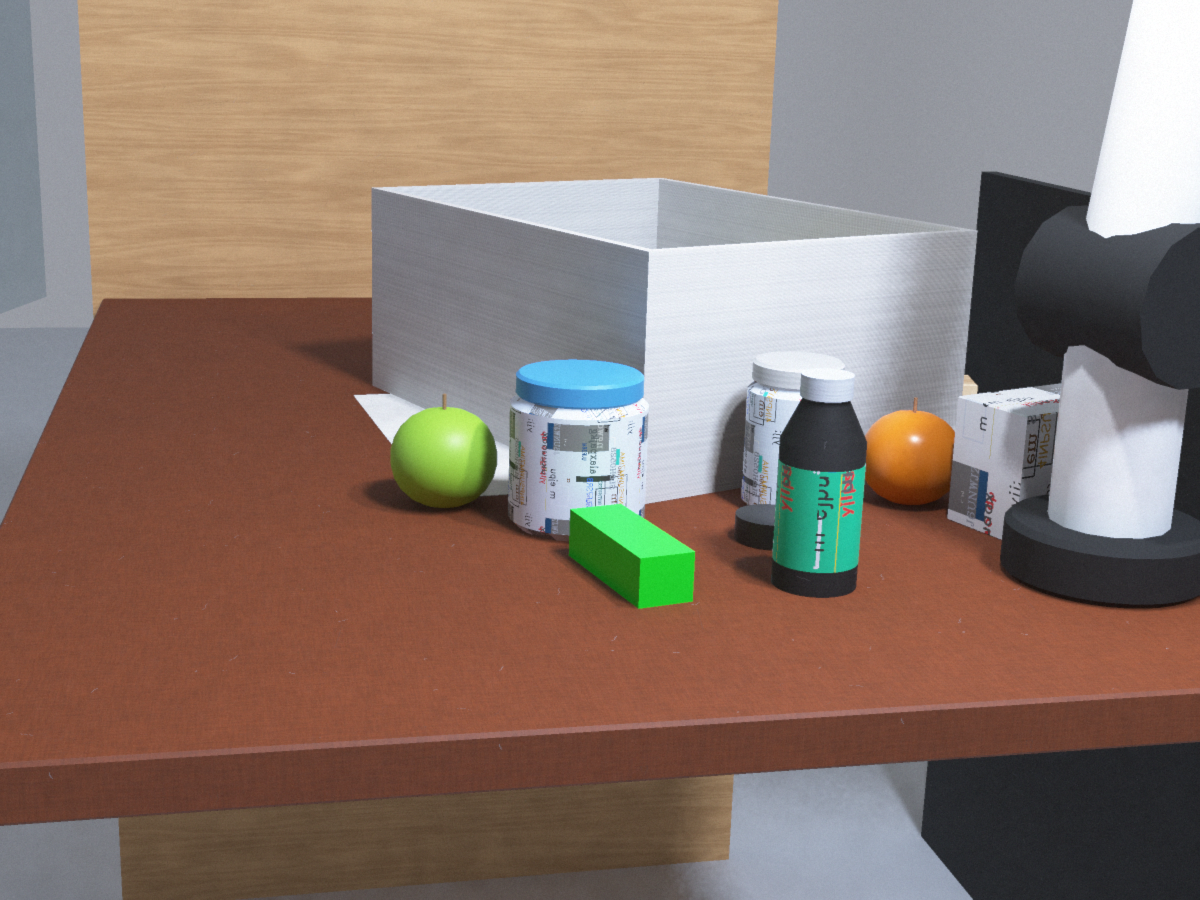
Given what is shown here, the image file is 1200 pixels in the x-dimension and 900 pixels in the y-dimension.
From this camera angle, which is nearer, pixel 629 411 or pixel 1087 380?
pixel 1087 380

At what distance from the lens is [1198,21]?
87.1 centimetres

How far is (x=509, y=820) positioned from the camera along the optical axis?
2.04 m

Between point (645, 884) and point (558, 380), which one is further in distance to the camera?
point (645, 884)

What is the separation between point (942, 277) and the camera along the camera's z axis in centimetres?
119.7

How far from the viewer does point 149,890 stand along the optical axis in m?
1.96

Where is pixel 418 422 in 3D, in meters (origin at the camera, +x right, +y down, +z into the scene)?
(-0.117, -0.018, 1.043)

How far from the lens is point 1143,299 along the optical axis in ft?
2.85

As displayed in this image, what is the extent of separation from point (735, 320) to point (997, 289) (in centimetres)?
93.1

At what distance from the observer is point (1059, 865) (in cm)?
182.3

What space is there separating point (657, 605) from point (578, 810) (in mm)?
1218

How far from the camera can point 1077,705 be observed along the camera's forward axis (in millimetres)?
798

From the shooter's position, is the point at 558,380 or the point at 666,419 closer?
the point at 558,380

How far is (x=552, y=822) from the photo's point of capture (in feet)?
6.74

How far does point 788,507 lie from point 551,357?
0.29 meters

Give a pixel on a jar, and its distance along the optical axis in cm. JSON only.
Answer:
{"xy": [575, 442], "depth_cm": 98.4}

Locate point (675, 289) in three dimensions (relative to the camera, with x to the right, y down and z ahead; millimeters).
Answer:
(49, -105, 1061)

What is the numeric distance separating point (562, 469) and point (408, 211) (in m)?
0.40
